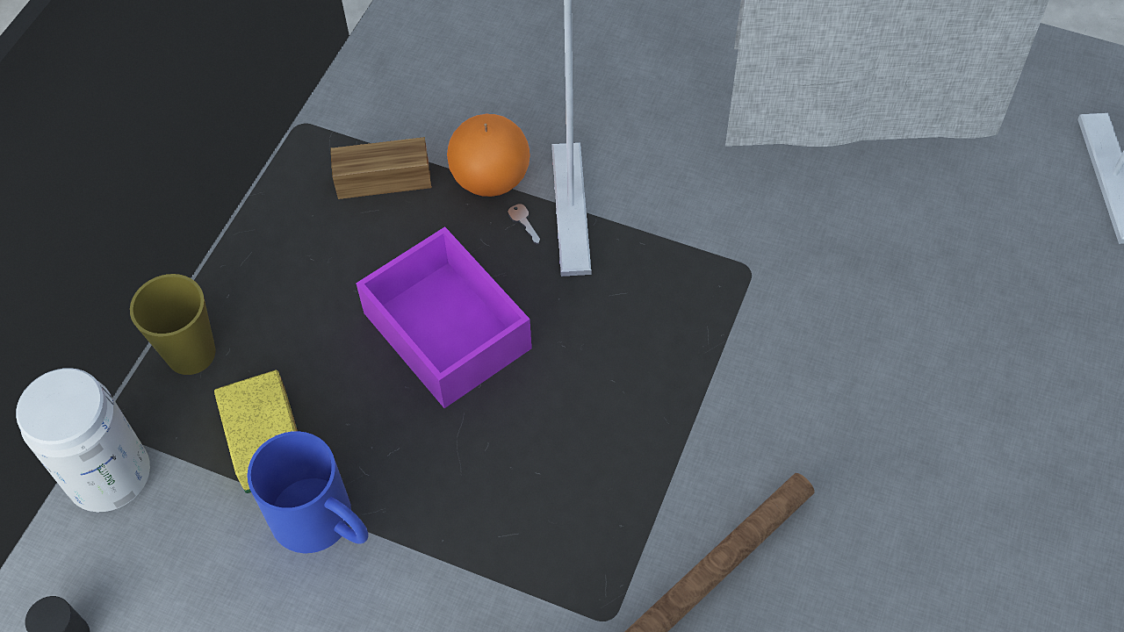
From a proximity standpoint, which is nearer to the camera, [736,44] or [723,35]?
[736,44]

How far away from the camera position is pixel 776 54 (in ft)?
3.93

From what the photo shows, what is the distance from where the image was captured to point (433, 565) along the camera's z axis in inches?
47.01

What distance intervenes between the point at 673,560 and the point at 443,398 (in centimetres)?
25.7

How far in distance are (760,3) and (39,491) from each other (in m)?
1.06

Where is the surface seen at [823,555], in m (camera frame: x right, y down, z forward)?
(0.229, 0.210, 1.194)

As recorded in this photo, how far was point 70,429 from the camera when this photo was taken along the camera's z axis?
111.3cm

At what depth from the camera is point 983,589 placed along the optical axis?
1.18 meters

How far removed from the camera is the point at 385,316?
1.26m

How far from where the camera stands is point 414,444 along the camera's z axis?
125.5 cm

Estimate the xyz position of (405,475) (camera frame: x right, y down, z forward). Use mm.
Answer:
(-143, 145, 1239)

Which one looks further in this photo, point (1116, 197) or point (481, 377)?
point (1116, 197)

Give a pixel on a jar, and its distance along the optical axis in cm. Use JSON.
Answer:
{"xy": [82, 439], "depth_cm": 111.8}

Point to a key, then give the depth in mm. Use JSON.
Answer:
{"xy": [522, 219], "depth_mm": 1382}

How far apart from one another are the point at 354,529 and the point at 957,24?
0.67 m

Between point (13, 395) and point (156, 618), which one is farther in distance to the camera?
point (13, 395)

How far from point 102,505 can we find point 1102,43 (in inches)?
45.02

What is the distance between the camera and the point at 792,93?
48.85 inches

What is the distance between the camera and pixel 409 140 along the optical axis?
4.564ft
